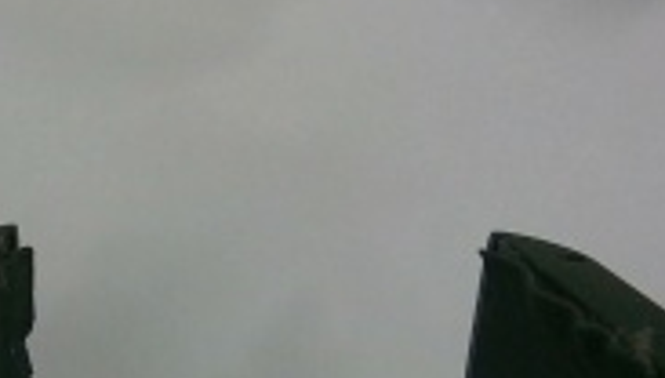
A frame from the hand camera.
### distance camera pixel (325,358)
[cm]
20.0 cm

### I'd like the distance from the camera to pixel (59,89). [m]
0.233 m

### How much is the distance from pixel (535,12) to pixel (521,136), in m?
0.064 m

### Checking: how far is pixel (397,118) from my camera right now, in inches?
10.2 in

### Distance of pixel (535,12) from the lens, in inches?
12.2 in

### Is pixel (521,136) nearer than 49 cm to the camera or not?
yes

